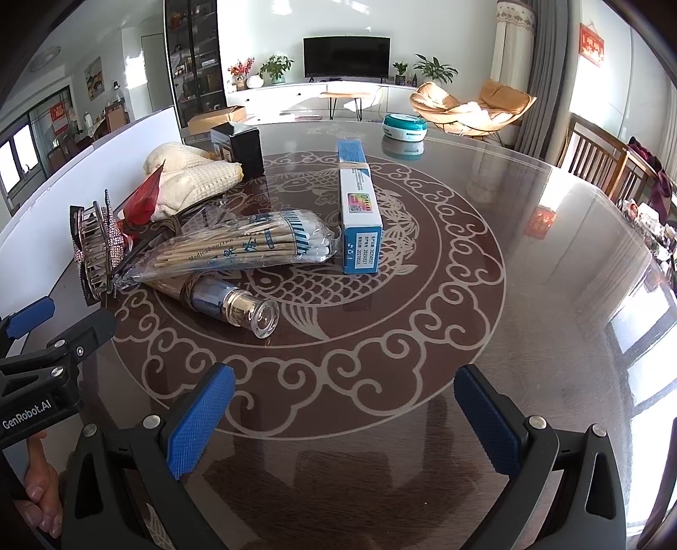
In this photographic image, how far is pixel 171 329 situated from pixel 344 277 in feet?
0.379

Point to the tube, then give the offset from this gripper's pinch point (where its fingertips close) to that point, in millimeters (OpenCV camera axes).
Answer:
[237,303], offset (-53, -30, -9)

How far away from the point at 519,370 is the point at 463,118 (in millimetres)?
1668

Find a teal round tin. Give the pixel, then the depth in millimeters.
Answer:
(404,125), 324 millimeters

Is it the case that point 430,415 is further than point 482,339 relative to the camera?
No

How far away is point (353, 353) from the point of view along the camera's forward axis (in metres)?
0.129

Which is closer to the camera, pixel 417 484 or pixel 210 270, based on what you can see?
pixel 417 484

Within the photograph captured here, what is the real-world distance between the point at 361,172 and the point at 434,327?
0.114m

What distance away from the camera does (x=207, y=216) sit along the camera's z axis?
21.2cm

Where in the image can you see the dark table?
(444, 322)

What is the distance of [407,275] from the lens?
16.3 centimetres

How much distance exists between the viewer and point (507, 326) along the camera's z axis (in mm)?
136

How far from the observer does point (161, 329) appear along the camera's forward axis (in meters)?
0.134

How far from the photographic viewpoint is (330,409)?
0.110 meters

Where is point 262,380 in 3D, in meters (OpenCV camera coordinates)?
(-0.040, 0.044, 0.119)

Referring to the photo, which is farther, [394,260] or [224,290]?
[394,260]

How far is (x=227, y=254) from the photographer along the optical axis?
0.439 feet

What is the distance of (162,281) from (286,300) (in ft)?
0.279

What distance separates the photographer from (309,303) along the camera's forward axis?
0.489 feet

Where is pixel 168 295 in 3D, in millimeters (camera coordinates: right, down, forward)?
(-111, 3, 139)
